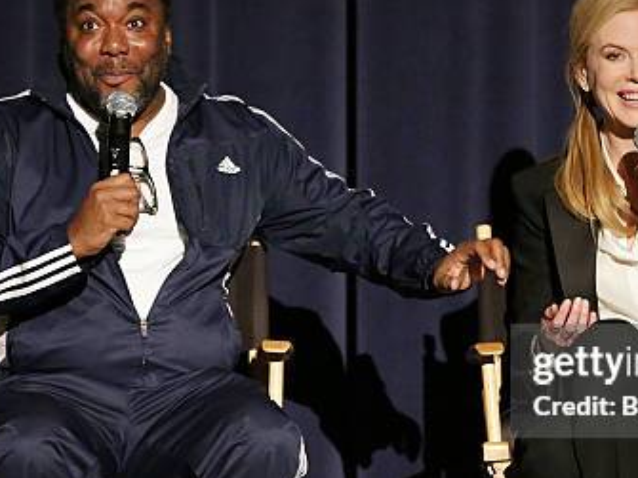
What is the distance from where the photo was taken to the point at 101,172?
18.5 feet

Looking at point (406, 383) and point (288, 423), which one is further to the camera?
point (406, 383)

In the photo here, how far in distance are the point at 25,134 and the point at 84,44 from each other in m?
0.18

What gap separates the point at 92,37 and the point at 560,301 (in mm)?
877

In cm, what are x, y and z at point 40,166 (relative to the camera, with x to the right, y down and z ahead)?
(-45, -12, 607)

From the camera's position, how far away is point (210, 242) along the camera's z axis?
614 cm

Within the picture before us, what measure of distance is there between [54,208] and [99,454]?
0.53 meters

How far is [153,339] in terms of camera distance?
5.94m

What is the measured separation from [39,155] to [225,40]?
4.71 feet

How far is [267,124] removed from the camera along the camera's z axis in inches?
255

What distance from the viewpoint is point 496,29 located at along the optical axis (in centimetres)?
746

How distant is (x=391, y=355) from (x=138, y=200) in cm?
210

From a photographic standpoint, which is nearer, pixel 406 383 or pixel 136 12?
pixel 136 12

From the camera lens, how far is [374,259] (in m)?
6.25

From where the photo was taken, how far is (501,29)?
24.5 feet

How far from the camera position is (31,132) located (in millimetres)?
6134

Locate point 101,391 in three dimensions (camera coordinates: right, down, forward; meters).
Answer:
(-0.34, 0.24, 5.85)

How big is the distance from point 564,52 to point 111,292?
70.1 inches

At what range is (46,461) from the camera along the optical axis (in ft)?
17.6

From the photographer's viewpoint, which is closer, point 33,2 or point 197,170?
point 197,170

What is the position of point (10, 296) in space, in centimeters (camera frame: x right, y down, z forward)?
(-46, 9, 563)
